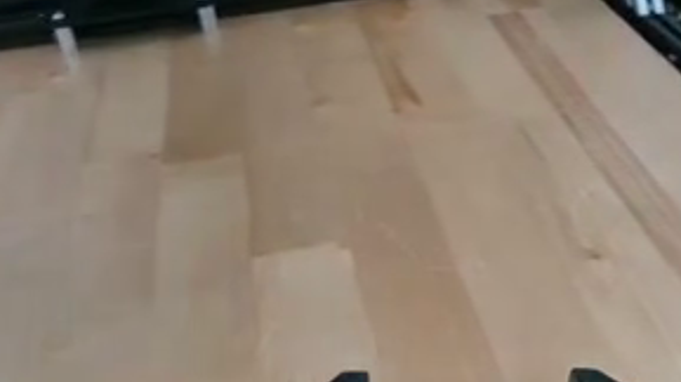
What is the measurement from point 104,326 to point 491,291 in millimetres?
175

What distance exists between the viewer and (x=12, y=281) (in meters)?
0.386

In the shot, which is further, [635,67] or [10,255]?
[635,67]

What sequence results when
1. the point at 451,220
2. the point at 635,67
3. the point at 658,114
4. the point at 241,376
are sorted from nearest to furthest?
the point at 241,376 → the point at 451,220 → the point at 658,114 → the point at 635,67

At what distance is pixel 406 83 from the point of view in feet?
1.673

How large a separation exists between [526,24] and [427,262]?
0.913 feet

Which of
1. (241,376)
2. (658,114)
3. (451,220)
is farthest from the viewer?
(658,114)

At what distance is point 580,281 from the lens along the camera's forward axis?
33.7 cm

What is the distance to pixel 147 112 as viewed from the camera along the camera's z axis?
1.694ft

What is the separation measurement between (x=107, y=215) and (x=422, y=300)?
186mm

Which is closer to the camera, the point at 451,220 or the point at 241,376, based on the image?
the point at 241,376

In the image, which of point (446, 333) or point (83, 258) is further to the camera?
point (83, 258)

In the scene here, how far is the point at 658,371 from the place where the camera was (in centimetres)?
28.7

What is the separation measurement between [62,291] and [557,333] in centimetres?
23.3

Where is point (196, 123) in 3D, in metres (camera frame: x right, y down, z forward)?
(-0.089, -0.041, 0.495)

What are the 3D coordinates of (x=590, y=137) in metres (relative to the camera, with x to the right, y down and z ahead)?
(0.144, -0.030, 0.434)

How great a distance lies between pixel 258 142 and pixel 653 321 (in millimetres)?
254

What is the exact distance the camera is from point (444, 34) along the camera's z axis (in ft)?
1.858

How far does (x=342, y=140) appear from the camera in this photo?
1.507 ft

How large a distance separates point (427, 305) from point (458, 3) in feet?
1.117

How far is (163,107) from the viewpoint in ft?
1.697

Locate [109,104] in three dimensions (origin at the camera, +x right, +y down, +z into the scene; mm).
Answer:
(-151, -55, 529)

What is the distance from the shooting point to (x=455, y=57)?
532 mm
